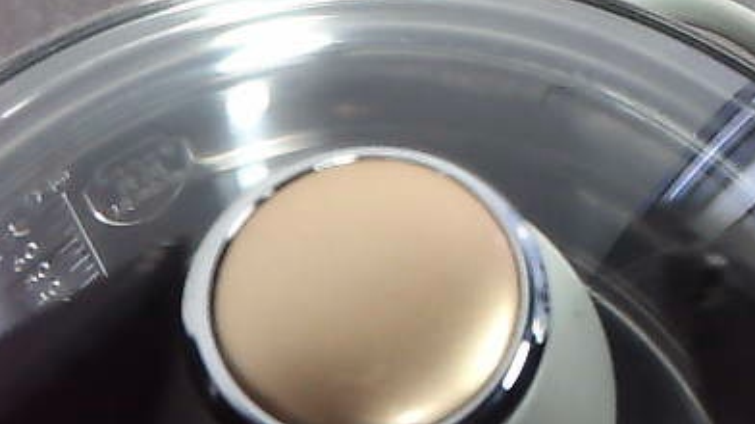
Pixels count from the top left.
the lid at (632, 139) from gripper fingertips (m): 0.095
